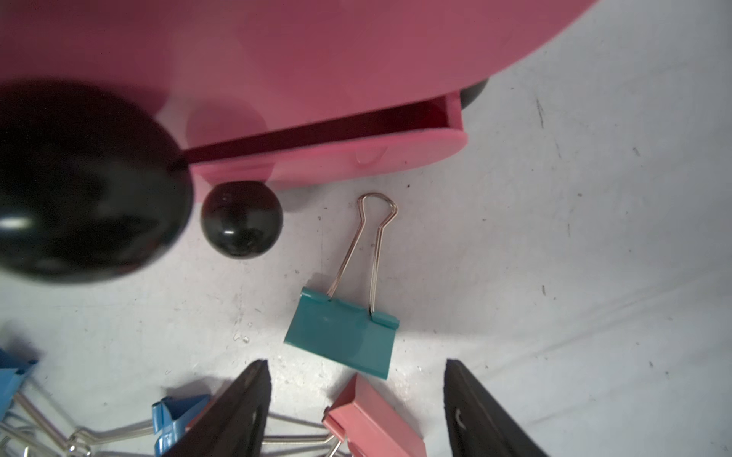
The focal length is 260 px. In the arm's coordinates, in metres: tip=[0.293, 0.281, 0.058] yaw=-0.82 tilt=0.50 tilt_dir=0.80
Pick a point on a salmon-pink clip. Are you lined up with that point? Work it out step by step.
Salmon-pink clip: at (372, 419)
Going straight down, the gripper lands at: (359, 346)
Error right in the image ≈ 0.006 m
Error up in the image ≈ -0.030 m
Image right, in the arm's axes = (cos(yaw), sin(yaw)) = (cos(-0.82), sin(-0.82)) = (0.682, -0.731)
Image up, in the arm's axes = (-sin(yaw), cos(yaw)) = (0.731, 0.682)
Move = error right · image right + error up · image up = 0.006 · (0.682, -0.731) + (-0.030) · (0.731, 0.682) = (-0.018, -0.025) m
Target = tip + move = (0.293, 0.281) + (-0.018, -0.025) = (0.275, 0.256) m
Length of the move = √((-0.018)² + (-0.025)²) = 0.031 m
Lined up (within 0.02 m)? 0.031 ≥ 0.02, so no
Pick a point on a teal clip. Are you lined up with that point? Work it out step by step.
Teal clip: at (343, 336)
Going straight down, the gripper lands at: (359, 346)
Error right in the image ≈ -0.008 m
Error up in the image ≈ 0.005 m
Image right, in the arm's axes = (cos(yaw), sin(yaw)) = (cos(-0.82), sin(-0.82)) = (0.682, -0.731)
Image up, in the arm's axes = (-sin(yaw), cos(yaw)) = (0.731, 0.682)
Move = error right · image right + error up · image up = -0.008 · (0.682, -0.731) + 0.005 · (0.731, 0.682) = (-0.002, 0.009) m
Target = tip + move = (0.293, 0.281) + (-0.002, 0.009) = (0.291, 0.290) m
Length of the move = √((-0.002)² + 0.009²) = 0.009 m
Lined up (within 0.02 m)? 0.009 < 0.02, so yes
